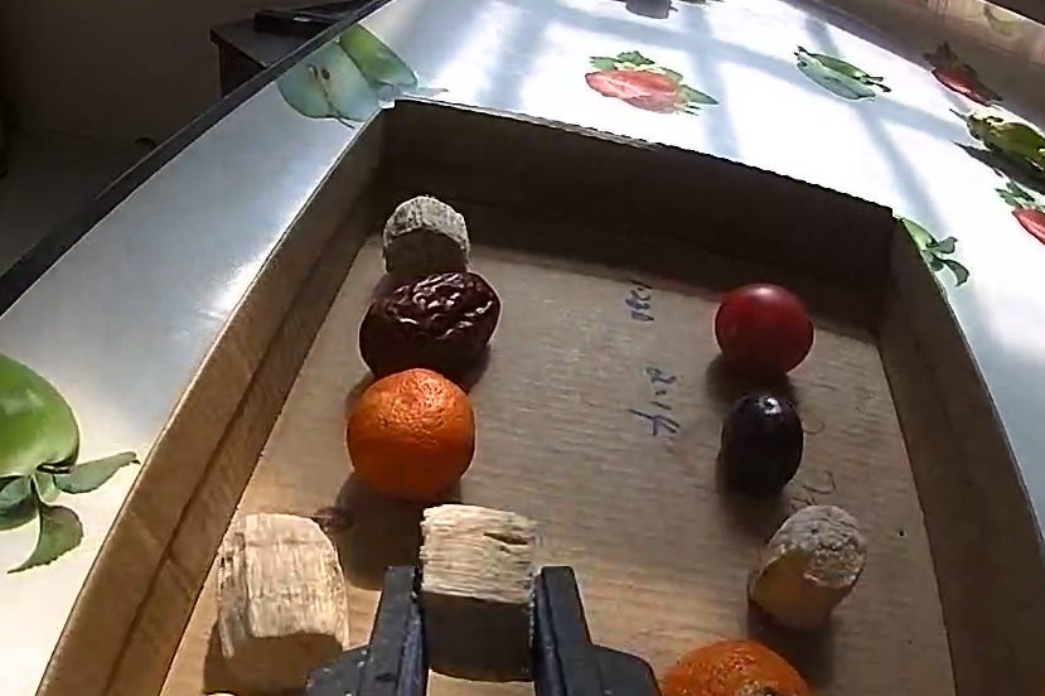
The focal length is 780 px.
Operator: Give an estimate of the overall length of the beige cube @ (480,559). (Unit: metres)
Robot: ~0.026 m
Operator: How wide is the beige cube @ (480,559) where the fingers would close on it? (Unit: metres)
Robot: ~0.016 m
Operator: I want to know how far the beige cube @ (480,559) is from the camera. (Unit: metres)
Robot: ~0.110 m
